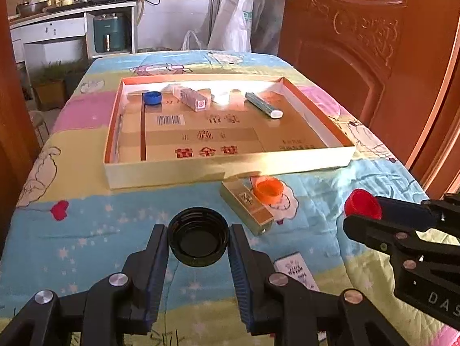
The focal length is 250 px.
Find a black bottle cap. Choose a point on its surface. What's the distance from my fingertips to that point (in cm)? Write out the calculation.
Where the fingertips would meet: pixel (199, 232), depth ~ 13.1 cm
Black bottle cap: pixel (199, 237), depth ~ 12.3 cm
Forward = object depth - fingertip depth = 12.3 - 13.1 = -0.8 cm
Right of the fingertips ~ 0.0 cm
Down from the fingertips ~ 0.1 cm
Distance = sqrt(forward**2 + right**2 + down**2) = sqrt((-0.8)**2 + 0.0**2 + 0.1**2) = 0.8 cm
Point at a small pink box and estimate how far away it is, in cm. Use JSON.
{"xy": [195, 98], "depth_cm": 35.7}
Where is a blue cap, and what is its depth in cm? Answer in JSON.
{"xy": [152, 98], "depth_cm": 37.4}
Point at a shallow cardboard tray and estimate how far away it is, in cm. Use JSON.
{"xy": [226, 173], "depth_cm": 26.1}
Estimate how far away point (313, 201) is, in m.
0.246
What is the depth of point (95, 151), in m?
0.289
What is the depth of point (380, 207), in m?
0.147
